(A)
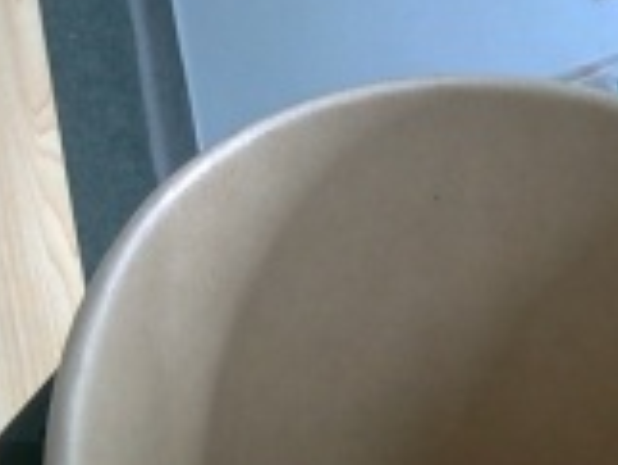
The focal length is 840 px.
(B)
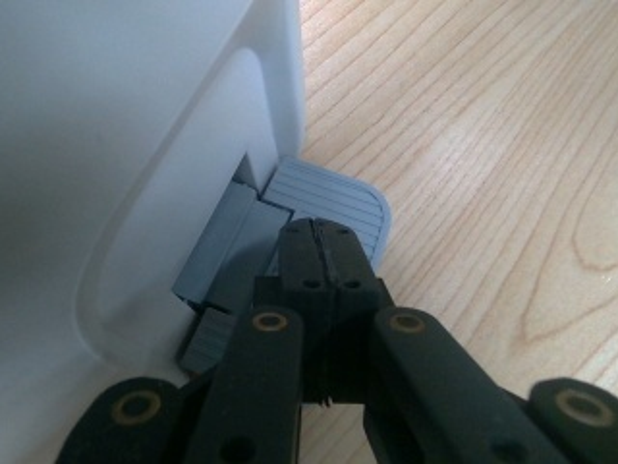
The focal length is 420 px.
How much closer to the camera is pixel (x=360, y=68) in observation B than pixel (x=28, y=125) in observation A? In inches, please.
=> 13.2 inches
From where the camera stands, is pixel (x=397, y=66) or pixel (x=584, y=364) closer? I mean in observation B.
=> pixel (x=584, y=364)
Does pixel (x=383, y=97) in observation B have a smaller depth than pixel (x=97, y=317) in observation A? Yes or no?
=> no
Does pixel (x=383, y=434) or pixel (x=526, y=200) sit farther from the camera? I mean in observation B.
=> pixel (x=526, y=200)
